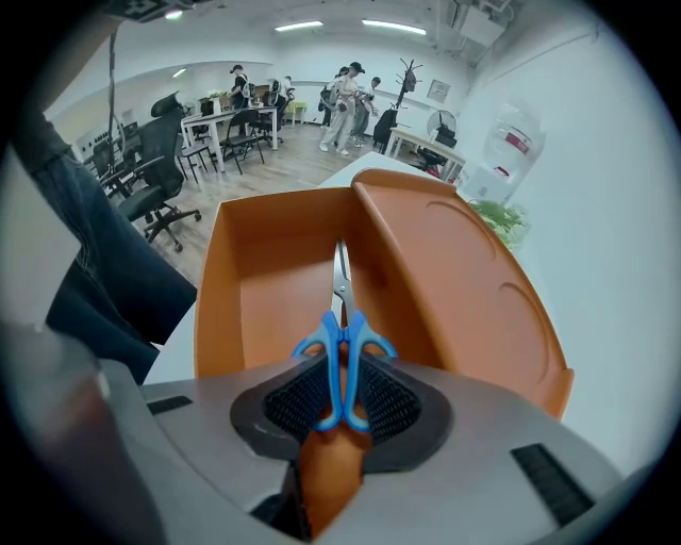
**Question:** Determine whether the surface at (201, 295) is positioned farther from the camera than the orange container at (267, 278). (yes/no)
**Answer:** no

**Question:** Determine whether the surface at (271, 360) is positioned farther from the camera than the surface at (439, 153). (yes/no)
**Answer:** no

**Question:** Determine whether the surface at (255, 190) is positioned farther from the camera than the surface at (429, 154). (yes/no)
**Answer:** no

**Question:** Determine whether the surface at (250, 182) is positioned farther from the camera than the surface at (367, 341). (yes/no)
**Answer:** yes

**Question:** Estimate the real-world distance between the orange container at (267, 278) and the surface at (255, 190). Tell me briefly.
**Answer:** It comes to 1920 millimetres.

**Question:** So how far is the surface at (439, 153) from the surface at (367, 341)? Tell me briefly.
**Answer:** Somewhere around 2156 millimetres.

